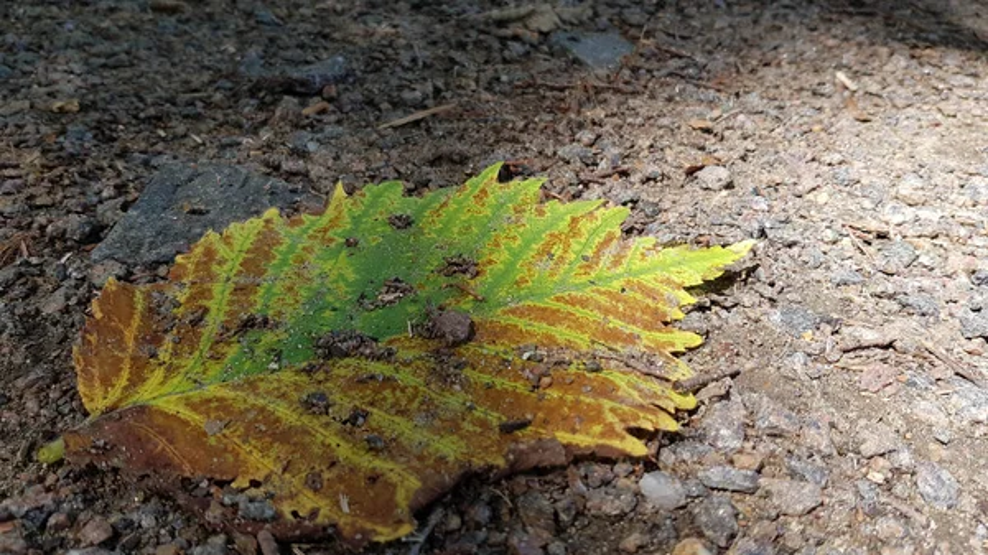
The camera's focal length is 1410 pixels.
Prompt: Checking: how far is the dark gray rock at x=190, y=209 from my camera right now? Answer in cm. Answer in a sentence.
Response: I'd say 25.5 cm.

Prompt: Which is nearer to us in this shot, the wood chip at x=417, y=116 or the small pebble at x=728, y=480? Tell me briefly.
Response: Should be the small pebble.

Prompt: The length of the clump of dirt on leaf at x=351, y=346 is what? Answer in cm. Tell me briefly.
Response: Looks like 1.2 cm.

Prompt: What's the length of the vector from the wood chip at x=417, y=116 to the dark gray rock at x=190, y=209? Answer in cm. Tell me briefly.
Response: Best guess: 5.9 cm.

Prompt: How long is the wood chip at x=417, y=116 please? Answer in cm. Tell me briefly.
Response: Probably 1.7 cm.

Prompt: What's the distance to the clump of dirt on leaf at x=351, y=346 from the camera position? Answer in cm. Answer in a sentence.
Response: The camera is 21.2 cm from the clump of dirt on leaf at x=351, y=346.

